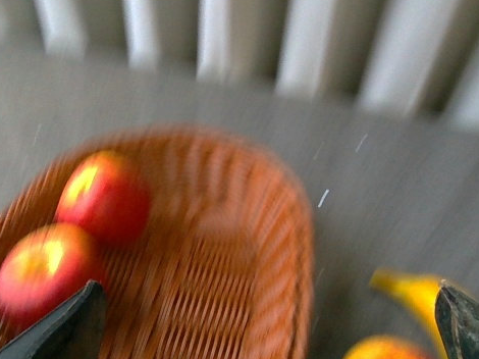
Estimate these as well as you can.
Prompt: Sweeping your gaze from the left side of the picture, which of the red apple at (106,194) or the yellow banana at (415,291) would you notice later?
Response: the yellow banana

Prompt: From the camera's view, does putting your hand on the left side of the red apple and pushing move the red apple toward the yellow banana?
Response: yes

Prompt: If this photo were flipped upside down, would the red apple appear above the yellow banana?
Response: no

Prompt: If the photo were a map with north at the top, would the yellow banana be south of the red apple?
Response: yes

